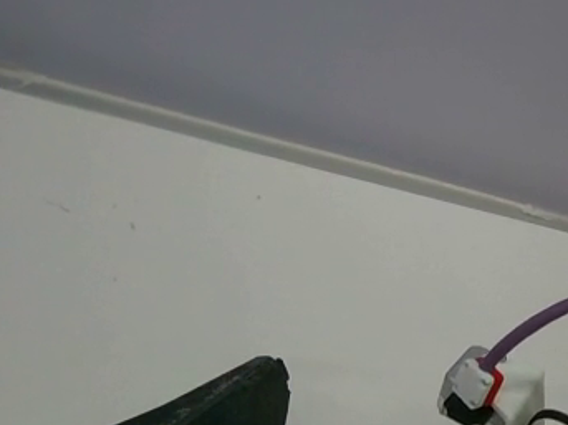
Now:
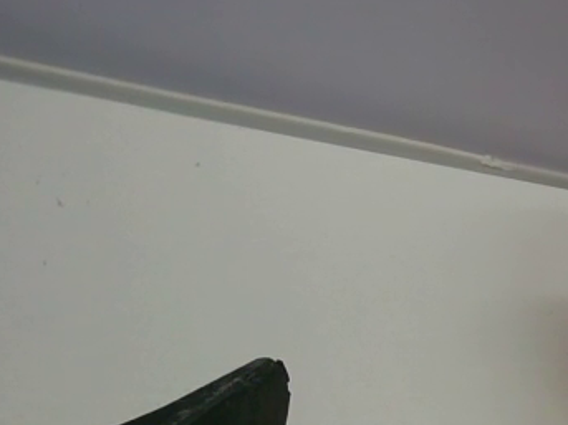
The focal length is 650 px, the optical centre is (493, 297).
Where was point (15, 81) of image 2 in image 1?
[103, 114]
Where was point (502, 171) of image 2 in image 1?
[543, 220]
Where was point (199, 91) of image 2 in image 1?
[265, 130]
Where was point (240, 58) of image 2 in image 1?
[306, 102]
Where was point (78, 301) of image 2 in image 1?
[143, 318]
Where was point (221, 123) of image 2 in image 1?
[283, 160]
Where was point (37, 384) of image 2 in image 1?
[101, 392]
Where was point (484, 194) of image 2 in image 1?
[525, 241]
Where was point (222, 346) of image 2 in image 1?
hidden
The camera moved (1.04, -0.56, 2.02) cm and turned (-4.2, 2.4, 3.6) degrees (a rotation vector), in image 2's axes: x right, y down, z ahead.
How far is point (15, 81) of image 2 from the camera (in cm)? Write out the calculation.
Same point in image 1: (103, 114)
Lens distortion: too large to triangulate
Estimated depth ≈ 55.7 cm
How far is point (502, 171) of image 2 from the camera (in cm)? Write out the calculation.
Same point in image 1: (543, 220)
Lens distortion: small
Corrected for the turn = (543, 220) rotated by (4.2, -2.4, -3.6) degrees = (510, 169)
Parallax in x = 510 - 502 = 8 px, too small to triangulate
Estimated depth ≈ 76.7 cm
